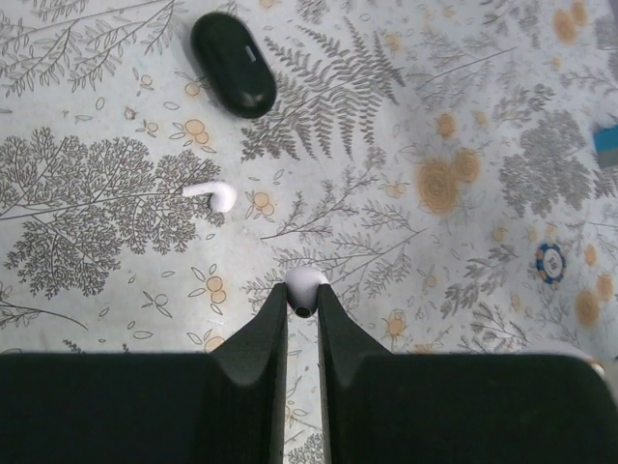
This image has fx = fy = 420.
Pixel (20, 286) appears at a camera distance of 20.5 cm.
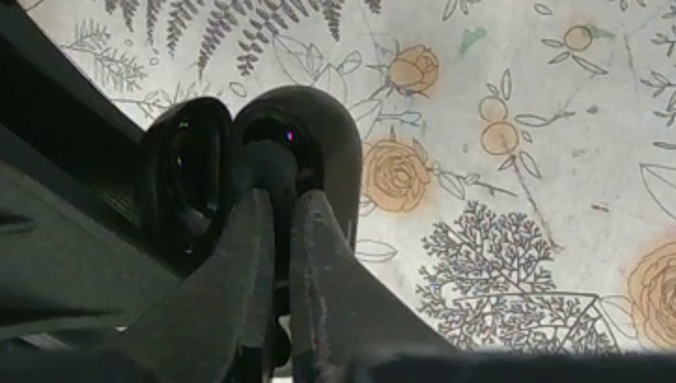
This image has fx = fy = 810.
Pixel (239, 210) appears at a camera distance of 13.3 cm.
